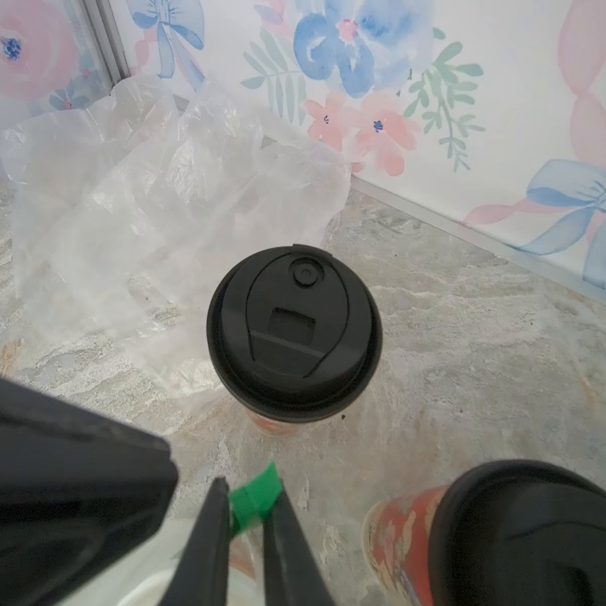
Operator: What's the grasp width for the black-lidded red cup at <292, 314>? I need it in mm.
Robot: 86
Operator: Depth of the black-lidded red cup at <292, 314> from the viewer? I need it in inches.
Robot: 6.7
